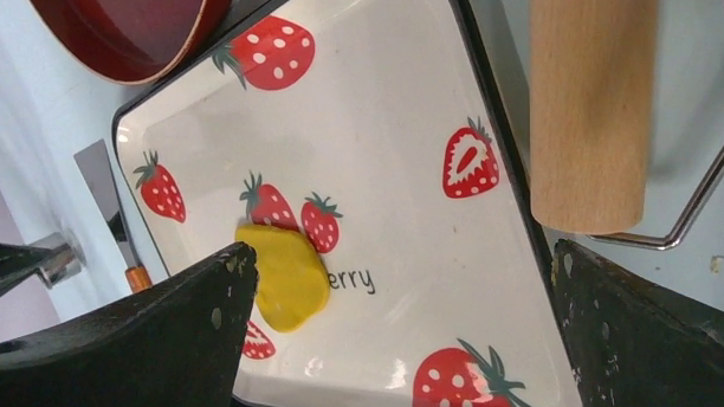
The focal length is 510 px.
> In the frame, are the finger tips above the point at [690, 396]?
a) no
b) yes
b
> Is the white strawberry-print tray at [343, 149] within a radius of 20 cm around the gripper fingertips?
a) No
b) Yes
b
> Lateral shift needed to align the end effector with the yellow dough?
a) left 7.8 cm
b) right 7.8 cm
a
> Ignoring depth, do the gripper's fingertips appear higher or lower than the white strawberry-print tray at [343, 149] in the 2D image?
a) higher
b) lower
b
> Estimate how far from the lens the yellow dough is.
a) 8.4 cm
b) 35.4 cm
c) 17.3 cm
b
